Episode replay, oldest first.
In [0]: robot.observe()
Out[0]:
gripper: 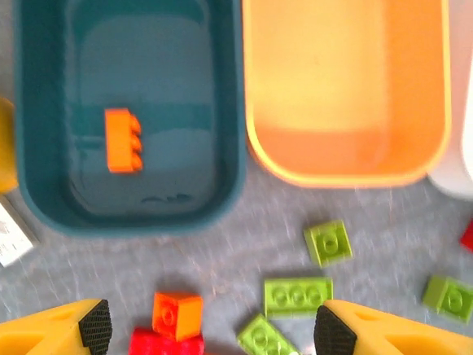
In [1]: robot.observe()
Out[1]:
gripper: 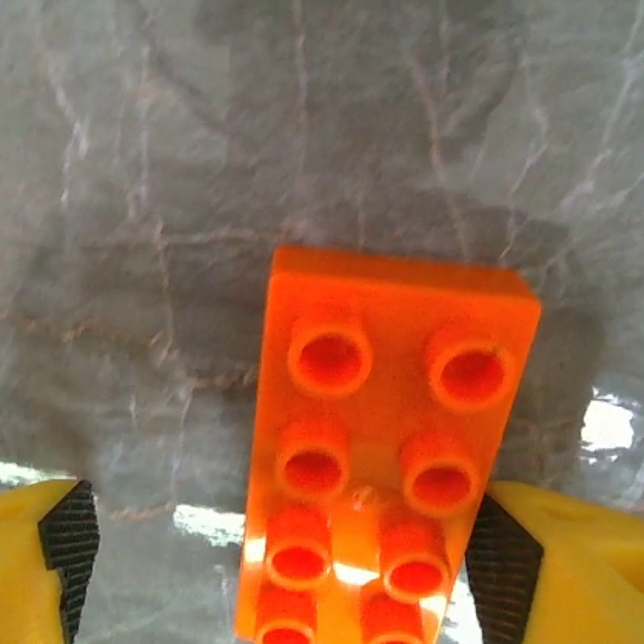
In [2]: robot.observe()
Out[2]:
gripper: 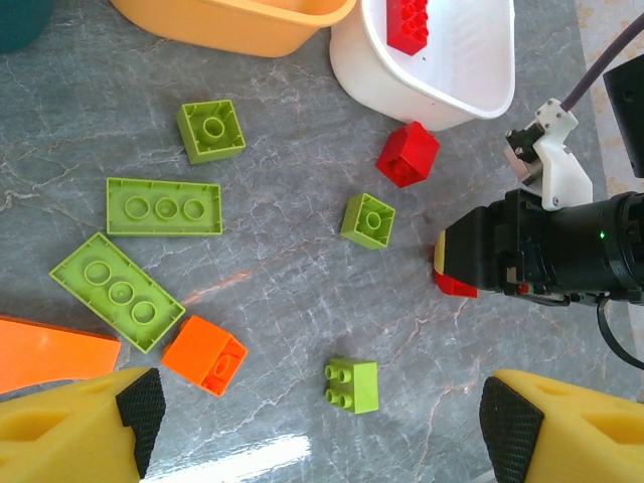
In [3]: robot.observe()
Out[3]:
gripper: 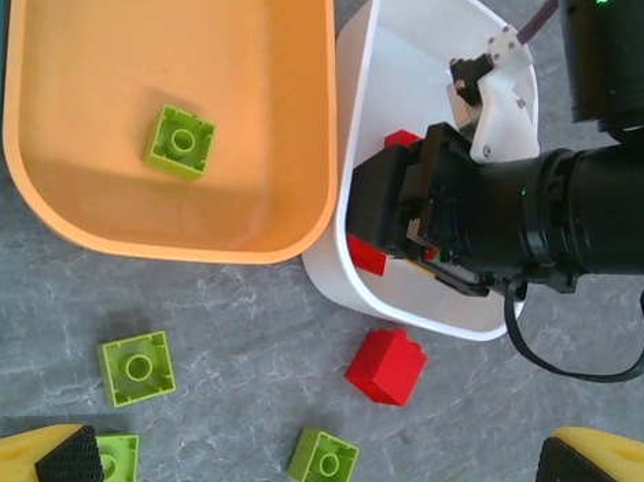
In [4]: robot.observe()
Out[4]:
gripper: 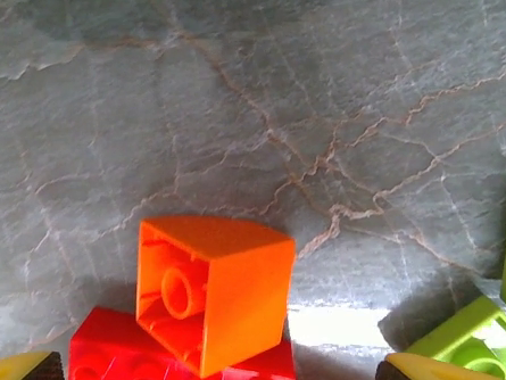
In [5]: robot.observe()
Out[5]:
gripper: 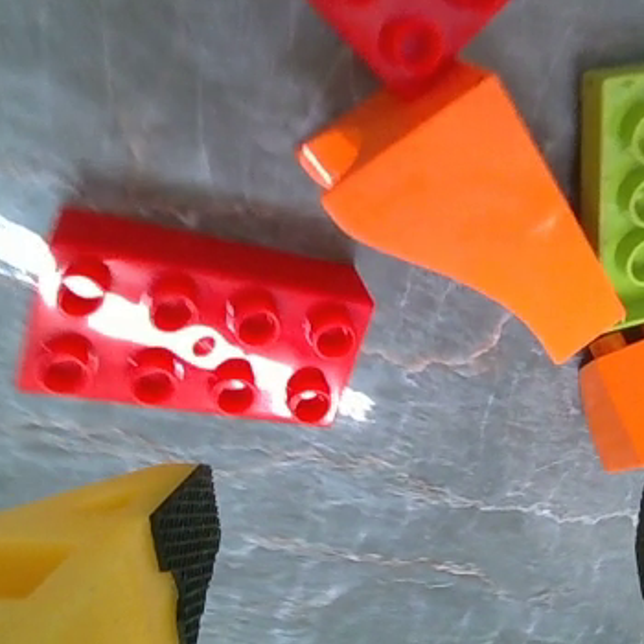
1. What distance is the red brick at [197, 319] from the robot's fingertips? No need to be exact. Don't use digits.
six centimetres
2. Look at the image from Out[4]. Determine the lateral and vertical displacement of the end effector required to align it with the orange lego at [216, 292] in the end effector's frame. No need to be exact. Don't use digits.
left by zero centimetres; up by one centimetre
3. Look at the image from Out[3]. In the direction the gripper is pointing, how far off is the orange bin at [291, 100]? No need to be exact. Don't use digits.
twenty-eight centimetres
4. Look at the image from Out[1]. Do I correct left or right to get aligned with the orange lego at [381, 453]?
right
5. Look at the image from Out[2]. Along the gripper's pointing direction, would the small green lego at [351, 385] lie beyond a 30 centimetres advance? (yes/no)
no
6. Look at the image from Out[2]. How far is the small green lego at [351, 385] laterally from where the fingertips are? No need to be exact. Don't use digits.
right by two centimetres
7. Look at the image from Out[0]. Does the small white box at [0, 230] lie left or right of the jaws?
left
